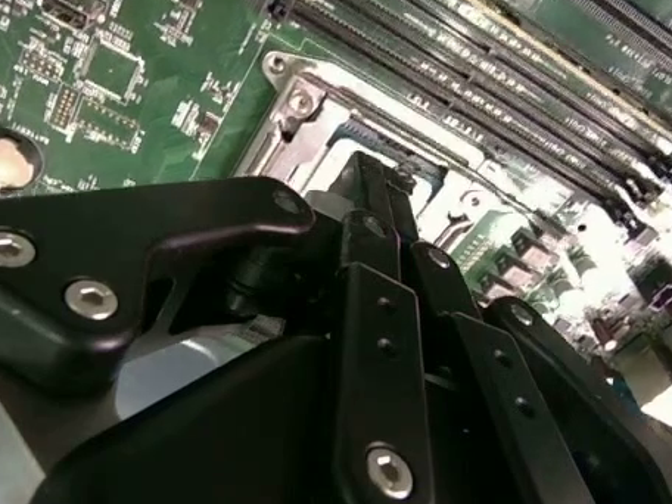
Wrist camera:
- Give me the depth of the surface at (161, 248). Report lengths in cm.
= 8.5
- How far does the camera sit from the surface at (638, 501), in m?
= 0.088
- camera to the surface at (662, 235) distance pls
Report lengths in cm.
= 21.9
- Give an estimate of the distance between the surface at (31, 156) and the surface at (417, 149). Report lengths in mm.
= 134
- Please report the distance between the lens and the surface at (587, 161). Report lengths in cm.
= 19.6
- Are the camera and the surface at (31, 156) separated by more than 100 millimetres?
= Yes.
